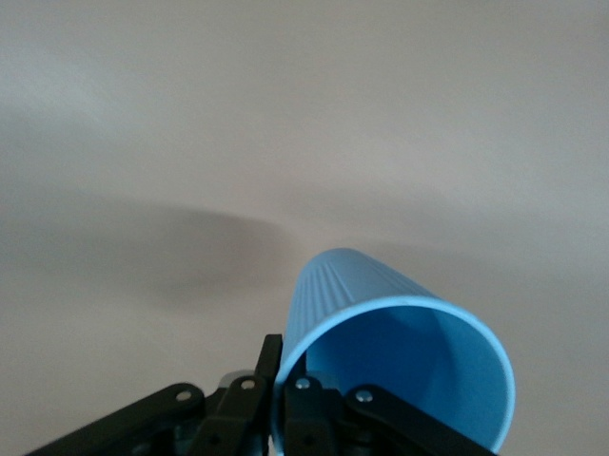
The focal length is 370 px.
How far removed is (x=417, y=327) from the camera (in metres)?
0.204

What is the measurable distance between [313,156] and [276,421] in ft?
0.675

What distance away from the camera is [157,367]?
29.9cm

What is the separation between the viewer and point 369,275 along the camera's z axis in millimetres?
189

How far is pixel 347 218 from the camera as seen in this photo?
299 millimetres

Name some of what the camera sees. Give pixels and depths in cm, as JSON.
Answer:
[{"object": "cup", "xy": [400, 361], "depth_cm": 20.4}]

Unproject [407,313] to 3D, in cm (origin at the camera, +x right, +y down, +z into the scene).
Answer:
(5.9, 4.8, 21.5)

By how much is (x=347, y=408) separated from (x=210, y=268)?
0.664 feet

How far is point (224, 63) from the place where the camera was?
0.262 metres

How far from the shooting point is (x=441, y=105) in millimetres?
292

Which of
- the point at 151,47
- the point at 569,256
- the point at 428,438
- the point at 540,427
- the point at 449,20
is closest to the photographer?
the point at 428,438

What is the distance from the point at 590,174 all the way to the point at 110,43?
1.308ft

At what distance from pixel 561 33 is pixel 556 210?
14.5cm

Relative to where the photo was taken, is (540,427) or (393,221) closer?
(393,221)

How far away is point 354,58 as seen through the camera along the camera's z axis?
27.5 cm

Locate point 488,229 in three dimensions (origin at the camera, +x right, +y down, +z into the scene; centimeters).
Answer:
(15.8, -0.2, 32.0)

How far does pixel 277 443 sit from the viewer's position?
0.114m

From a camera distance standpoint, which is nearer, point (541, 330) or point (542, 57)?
point (542, 57)
